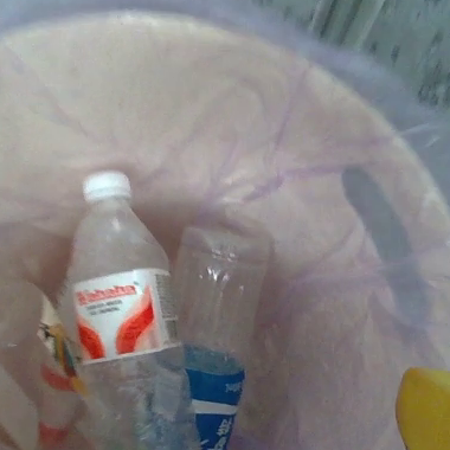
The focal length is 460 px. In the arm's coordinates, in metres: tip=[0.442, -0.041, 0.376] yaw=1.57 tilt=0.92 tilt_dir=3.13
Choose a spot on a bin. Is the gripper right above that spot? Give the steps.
Bin: pixel (294, 89)
Spot straight below the gripper: (165, 435)
Gap right in the picture ≈ 0.064 m
Gap up in the picture ≈ 0.147 m
Picture right, in the arm's axes = (cos(yaw), sin(yaw)) = (cos(1.57), sin(1.57)) = (0.001, 1.000)
Picture up, in the arm's axes = (-sin(yaw), cos(yaw)) = (-1.000, 0.001)
Move = gap right · picture right + gap up · picture up = 0.064 · (0.001, 1.000) + 0.147 · (-1.000, 0.001) = (-0.147, 0.064) m
Target = tip + move = (0.442, -0.041) + (-0.147, 0.064) = (0.295, 0.023) m
Distance to move = √((-0.147)² + 0.064²) = 0.160 m
Lined up (within 0.02 m)? 0.160 ≥ 0.02, so no
